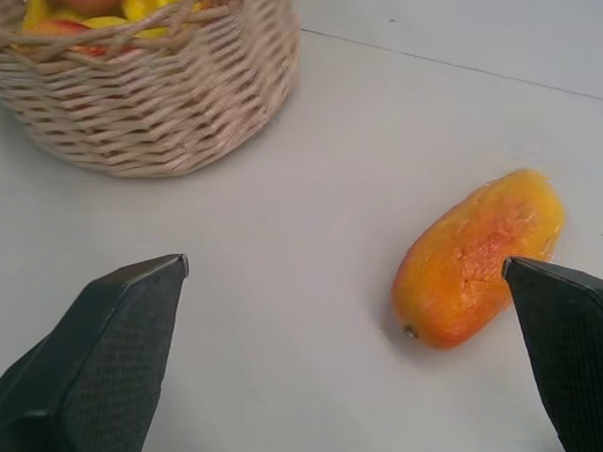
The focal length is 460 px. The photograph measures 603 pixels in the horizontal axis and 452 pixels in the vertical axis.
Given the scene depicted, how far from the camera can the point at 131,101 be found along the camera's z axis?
0.23m

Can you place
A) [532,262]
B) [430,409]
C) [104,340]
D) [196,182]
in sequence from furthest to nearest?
1. [196,182]
2. [430,409]
3. [532,262]
4. [104,340]

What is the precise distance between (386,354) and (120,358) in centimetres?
17.6

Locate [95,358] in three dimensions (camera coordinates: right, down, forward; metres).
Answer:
(-0.028, 0.018, 0.061)

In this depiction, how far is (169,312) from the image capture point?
0.299ft

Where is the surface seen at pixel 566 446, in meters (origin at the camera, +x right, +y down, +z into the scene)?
(0.045, 0.037, 0.075)

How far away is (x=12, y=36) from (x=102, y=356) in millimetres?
211

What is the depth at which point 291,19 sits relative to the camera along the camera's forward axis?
288 millimetres

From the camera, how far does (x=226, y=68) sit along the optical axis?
253 mm

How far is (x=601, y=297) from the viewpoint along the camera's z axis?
70 mm

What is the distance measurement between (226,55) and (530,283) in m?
0.21

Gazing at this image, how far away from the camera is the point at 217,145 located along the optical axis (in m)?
0.28

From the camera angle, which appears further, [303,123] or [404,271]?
[303,123]

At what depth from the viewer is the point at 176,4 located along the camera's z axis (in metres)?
0.22

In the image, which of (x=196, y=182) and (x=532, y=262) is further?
(x=196, y=182)

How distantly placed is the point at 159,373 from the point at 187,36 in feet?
0.61

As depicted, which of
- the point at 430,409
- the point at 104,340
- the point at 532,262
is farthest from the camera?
the point at 430,409

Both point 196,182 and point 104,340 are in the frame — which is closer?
point 104,340

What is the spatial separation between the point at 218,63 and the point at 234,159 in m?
0.07

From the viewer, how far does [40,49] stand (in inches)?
8.47

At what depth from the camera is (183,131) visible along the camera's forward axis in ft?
0.86

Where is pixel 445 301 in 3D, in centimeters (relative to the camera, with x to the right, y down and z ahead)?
(6.1, 3.2, 19.2)
